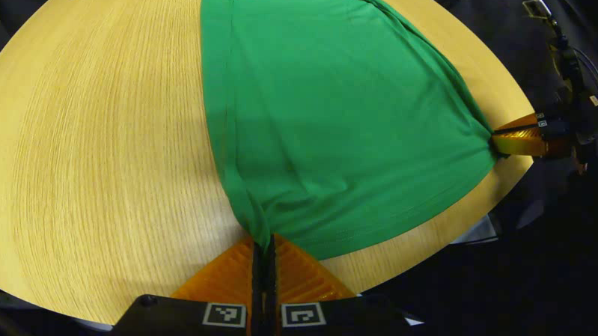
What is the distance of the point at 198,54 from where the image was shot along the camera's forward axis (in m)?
0.182

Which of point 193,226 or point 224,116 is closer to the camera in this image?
point 193,226

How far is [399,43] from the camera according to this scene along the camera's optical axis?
0.848ft

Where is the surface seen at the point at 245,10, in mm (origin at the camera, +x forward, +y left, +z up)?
(220, 57, 210)

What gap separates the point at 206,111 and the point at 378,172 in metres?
0.138

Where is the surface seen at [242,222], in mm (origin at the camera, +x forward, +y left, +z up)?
(142, 34, -39)

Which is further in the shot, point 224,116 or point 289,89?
point 289,89

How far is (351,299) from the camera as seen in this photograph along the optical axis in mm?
76

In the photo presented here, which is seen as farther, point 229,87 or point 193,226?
point 229,87

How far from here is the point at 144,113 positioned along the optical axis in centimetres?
14.9

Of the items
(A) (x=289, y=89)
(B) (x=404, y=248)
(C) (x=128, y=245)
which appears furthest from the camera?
(A) (x=289, y=89)

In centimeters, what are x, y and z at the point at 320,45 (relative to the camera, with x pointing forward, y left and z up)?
(21.8, -2.7, 14.3)

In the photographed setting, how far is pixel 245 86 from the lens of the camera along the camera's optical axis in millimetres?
176

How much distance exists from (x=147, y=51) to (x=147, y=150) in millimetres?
124

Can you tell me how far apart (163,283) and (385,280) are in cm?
15.1

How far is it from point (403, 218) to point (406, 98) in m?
0.132

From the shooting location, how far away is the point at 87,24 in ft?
0.545

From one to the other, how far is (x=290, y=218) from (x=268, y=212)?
0.015 m

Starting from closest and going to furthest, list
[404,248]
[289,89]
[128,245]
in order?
[128,245] < [404,248] < [289,89]

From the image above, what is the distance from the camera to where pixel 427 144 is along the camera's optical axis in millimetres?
199

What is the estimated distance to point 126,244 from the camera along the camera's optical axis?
0.116 m

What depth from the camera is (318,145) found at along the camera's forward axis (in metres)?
0.171

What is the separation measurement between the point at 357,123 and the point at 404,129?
0.162ft
